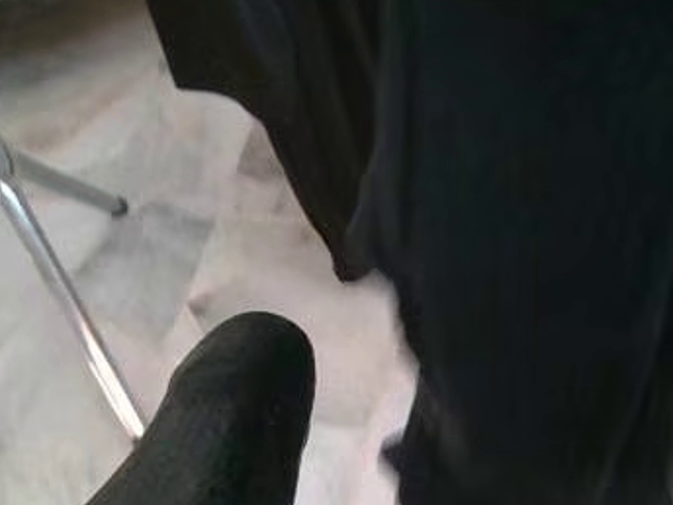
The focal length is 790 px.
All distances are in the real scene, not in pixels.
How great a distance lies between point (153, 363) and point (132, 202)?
320 mm

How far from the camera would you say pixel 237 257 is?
1.08 metres

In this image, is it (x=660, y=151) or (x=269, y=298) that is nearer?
(x=660, y=151)

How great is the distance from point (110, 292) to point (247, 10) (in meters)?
0.61

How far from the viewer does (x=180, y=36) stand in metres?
0.62

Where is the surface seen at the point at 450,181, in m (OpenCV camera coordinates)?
(0.016, -0.010, 0.107)

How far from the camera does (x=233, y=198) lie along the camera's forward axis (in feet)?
3.81

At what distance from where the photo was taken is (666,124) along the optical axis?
0.10 metres

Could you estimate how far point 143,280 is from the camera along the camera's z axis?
1.10 m

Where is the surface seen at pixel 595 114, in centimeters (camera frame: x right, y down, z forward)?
(3.2, -1.7, 9.6)

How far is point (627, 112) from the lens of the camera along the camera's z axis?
9.5 cm

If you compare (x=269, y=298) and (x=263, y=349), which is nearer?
(x=263, y=349)

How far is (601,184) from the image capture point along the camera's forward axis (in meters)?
0.10

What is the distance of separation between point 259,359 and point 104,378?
33.35 inches

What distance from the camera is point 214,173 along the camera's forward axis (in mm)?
1217

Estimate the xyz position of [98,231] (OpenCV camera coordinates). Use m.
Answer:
(-0.343, -0.026, 1.198)

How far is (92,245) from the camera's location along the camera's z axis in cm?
118.0
